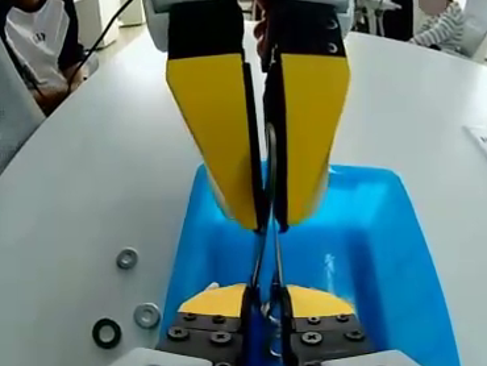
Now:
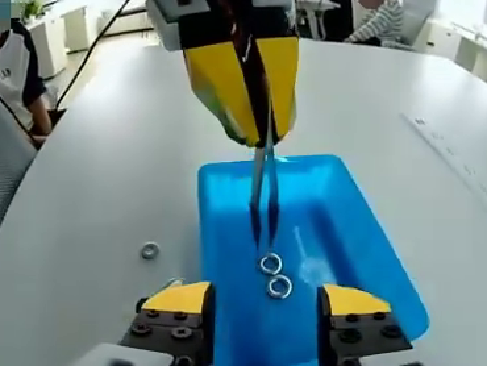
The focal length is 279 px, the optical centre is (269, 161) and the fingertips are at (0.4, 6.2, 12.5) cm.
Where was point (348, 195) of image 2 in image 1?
[401, 225]
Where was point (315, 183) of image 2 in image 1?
[362, 205]
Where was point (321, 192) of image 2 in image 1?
[369, 219]
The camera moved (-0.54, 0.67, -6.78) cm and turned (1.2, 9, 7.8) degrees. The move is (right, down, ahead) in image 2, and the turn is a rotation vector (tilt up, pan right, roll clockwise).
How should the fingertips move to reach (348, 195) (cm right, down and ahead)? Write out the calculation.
In image 1: (401, 225)
Lens distortion: too large to triangulate
Depth by eye ≈ 22.0 cm
Right of the camera ≈ 6.4 cm
Down from the camera ≈ 2.8 cm
From the fingertips = (right, down, depth) − fingertips = (6.4, 2.8, 22.0) − (0.4, 6.2, 12.5) = (6.0, -3.4, 9.5) cm
Is that point where the fingertips would close? no
